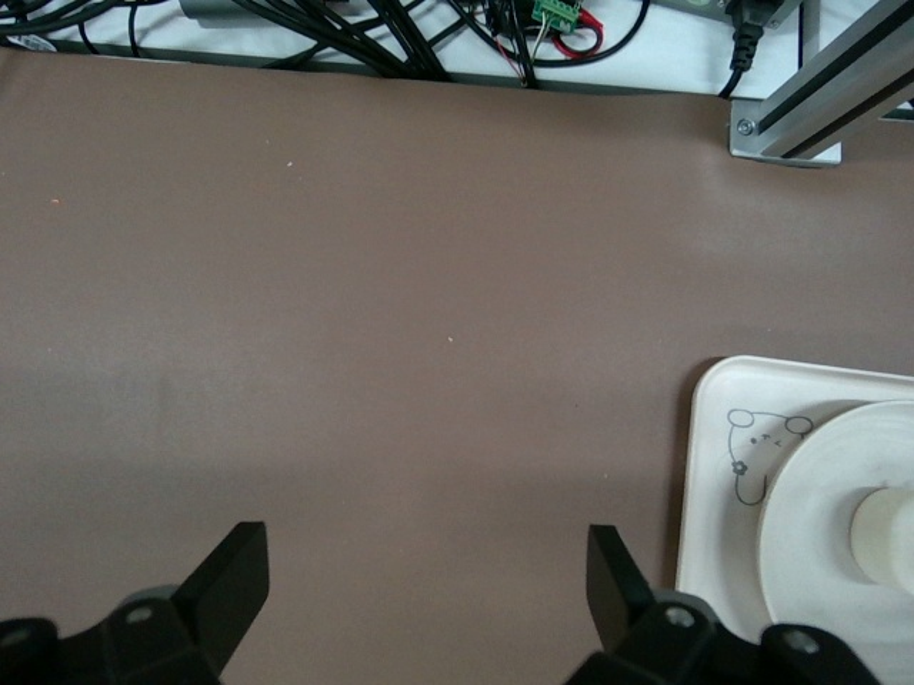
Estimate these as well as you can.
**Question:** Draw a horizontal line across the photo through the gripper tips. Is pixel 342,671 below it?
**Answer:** yes

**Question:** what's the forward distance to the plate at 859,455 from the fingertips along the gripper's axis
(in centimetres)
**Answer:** 20.6 centimetres

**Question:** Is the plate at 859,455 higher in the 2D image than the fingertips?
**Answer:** yes

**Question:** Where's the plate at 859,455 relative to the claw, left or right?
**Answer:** right

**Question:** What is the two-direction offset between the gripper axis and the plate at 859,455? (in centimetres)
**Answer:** 27.9 centimetres right and 2.9 centimetres down

